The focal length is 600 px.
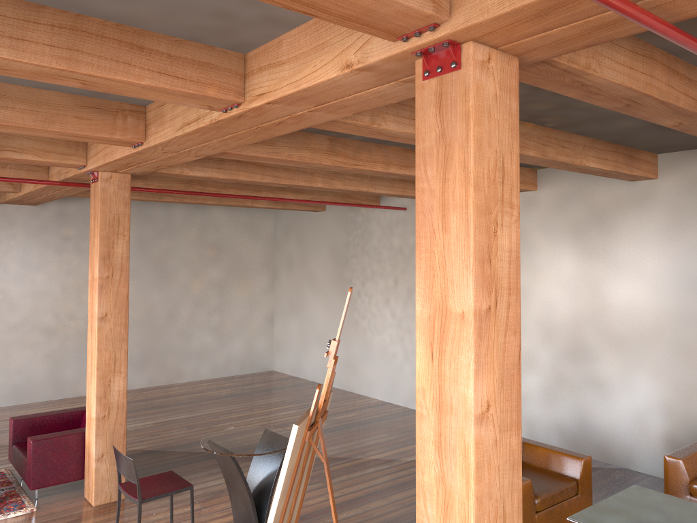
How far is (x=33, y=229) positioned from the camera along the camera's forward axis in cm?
949

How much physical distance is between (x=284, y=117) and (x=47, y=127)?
1.72 metres

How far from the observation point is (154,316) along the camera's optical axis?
35.0 feet

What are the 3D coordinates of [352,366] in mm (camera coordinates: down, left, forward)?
(2249, -64, 10248)

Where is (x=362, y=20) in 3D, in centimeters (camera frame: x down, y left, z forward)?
(-75, -5, 213)

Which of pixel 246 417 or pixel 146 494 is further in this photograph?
pixel 246 417

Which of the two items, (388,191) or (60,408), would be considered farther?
(60,408)

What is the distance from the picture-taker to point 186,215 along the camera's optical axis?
11100 mm

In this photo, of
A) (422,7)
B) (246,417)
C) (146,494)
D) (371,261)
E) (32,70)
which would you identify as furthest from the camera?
(371,261)

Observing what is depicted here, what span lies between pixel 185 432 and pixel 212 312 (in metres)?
3.70

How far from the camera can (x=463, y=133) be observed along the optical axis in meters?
2.22

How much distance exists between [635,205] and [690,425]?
2.31m

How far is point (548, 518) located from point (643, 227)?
3280mm

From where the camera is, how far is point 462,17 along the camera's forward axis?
6.87 ft

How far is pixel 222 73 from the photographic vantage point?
3196mm

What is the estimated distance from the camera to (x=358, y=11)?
2.06 meters

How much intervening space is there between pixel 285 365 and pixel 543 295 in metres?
6.01

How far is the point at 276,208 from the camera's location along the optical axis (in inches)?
406

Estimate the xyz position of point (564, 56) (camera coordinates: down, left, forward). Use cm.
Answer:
(-76, -93, 260)

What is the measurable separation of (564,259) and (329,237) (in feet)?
15.3

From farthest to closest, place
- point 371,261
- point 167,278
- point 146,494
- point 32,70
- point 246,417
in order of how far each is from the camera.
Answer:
point 167,278 > point 371,261 > point 246,417 > point 146,494 > point 32,70

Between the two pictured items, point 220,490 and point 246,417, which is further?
point 246,417

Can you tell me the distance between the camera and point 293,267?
38.5 feet
